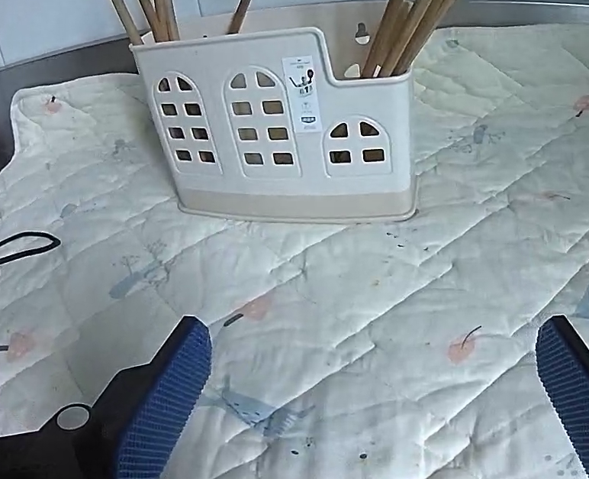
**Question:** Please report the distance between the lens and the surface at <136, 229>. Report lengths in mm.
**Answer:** Around 371 millimeters.

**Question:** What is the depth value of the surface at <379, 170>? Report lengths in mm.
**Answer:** Around 308 millimeters.

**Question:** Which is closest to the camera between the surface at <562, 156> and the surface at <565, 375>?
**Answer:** The surface at <565, 375>.

